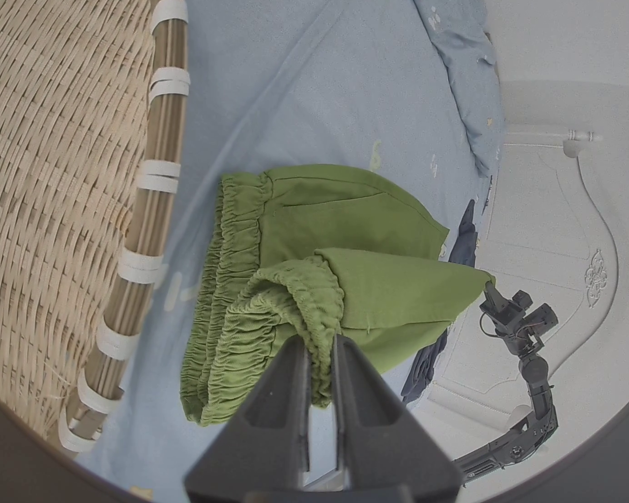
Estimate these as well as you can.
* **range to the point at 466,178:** 59 cm
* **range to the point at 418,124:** 31 cm
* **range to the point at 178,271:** 13 cm
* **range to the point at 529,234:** 80 cm
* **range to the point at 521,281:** 79 cm
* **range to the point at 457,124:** 46 cm
